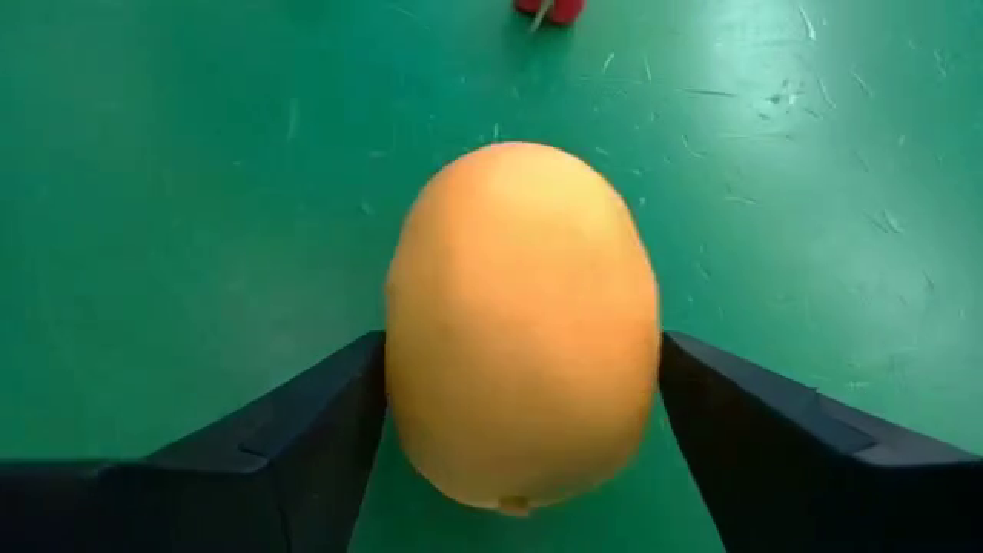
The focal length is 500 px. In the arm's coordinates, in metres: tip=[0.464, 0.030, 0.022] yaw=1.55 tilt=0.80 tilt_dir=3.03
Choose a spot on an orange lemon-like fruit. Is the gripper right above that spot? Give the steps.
Orange lemon-like fruit: pixel (522, 321)
Spot straight below the gripper: (541, 363)
Error right in the picture ≈ -0.008 m
Error up in the picture ≈ 0.000 m
Picture right, in the arm's axes = (cos(yaw), sin(yaw)) = (cos(1.55), sin(1.55)) = (0.021, 1.000)
Picture up, in the arm's axes = (-sin(yaw), cos(yaw)) = (-1.000, 0.021)
Move = error right × picture right + error up × picture up = -0.008 × (0.021, 1.000) + 0.000 × (-1.000, 0.021) = (0.000, -0.008) m
New position = tip + move = (0.464, 0.030) + (0.000, -0.008) = (0.464, 0.022) m
Distance to move = √(0.000² + (-0.008)²) = 0.008 m
Lined up (within 0.02 m)? 0.008 < 0.02, so yes
